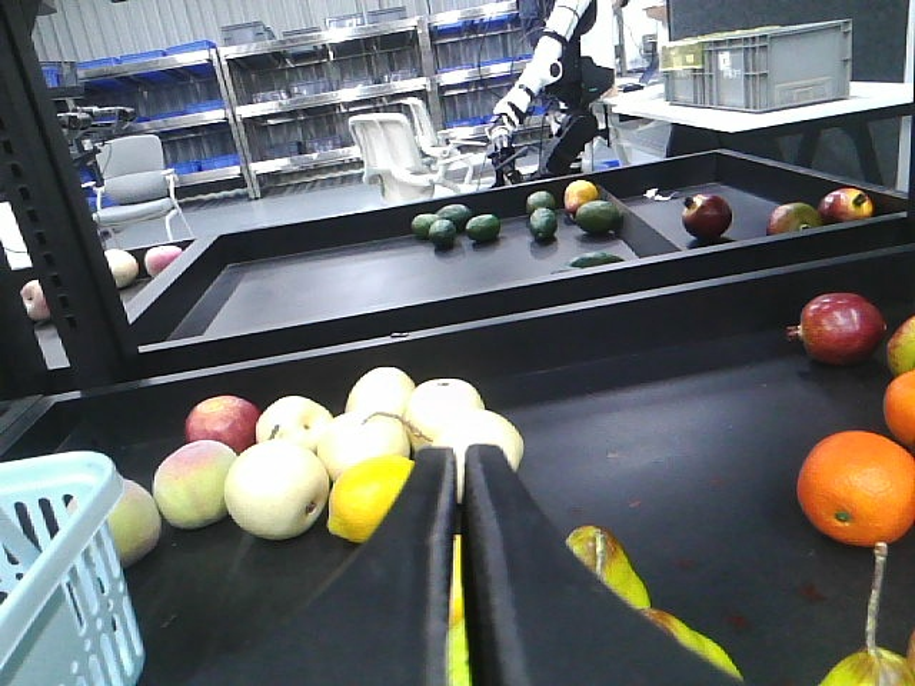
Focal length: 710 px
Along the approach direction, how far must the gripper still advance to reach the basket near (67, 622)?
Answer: 22 cm
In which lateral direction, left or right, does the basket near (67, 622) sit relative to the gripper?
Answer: left
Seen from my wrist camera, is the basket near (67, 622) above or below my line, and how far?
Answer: 24 cm down
